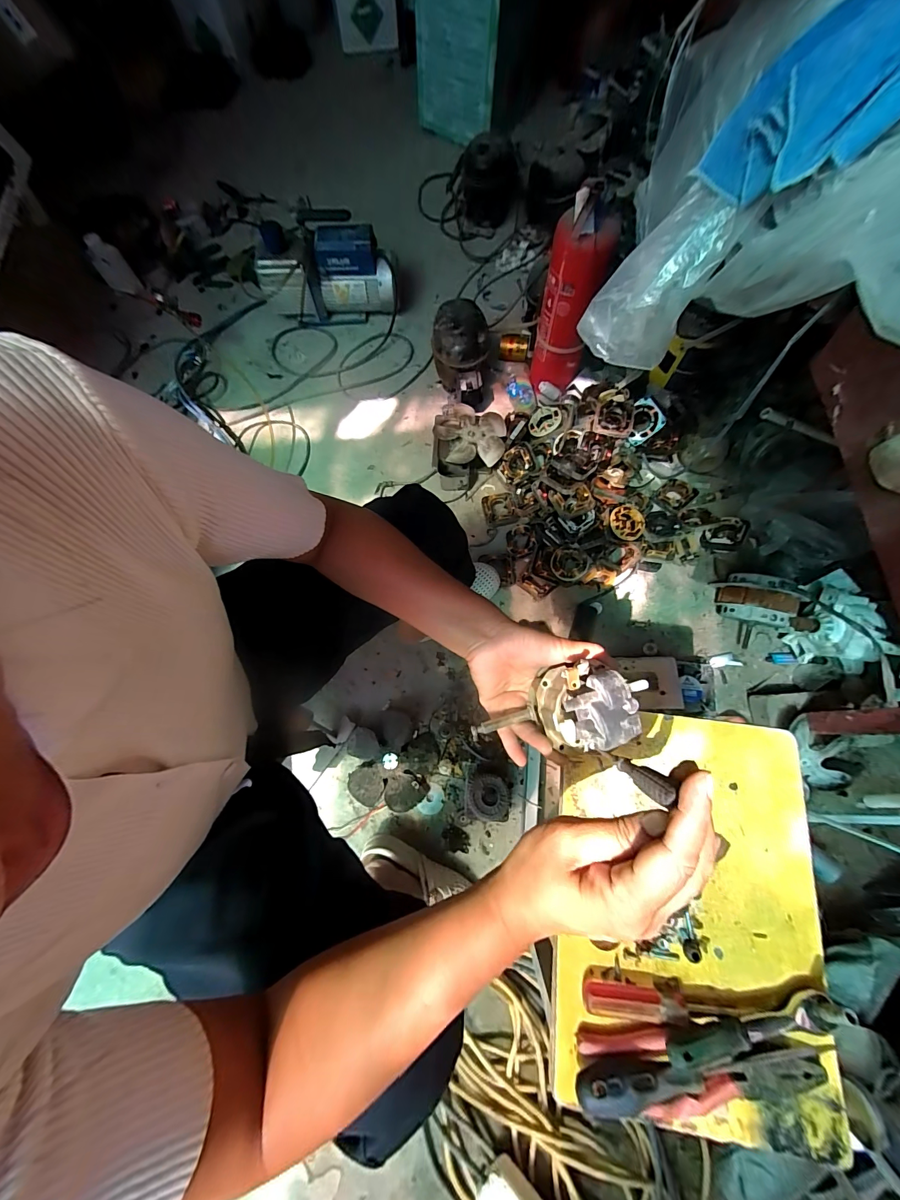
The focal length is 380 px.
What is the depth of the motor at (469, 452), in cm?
99.4
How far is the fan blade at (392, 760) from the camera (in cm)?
79.7
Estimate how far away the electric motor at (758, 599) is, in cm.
82.4
